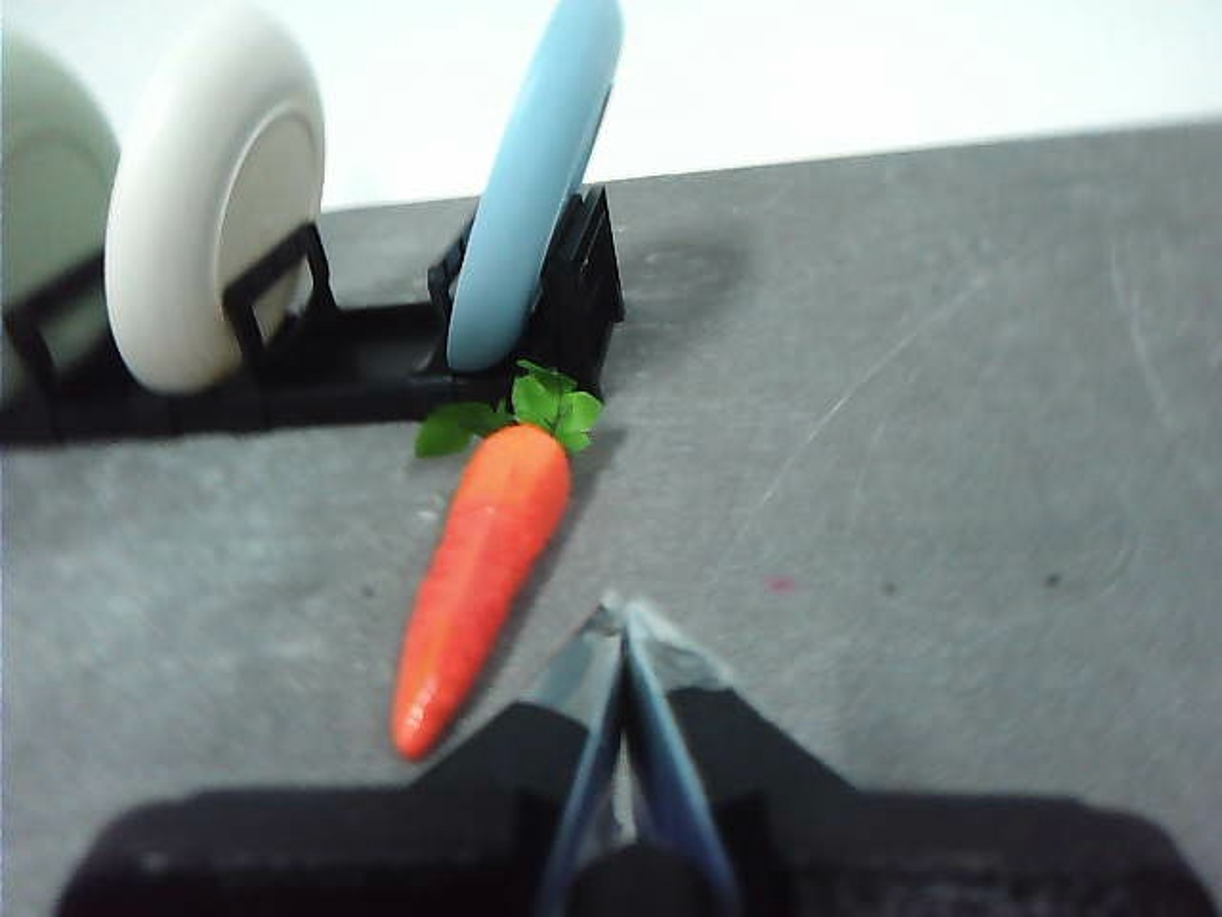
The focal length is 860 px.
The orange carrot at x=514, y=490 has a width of 3.2 cm.
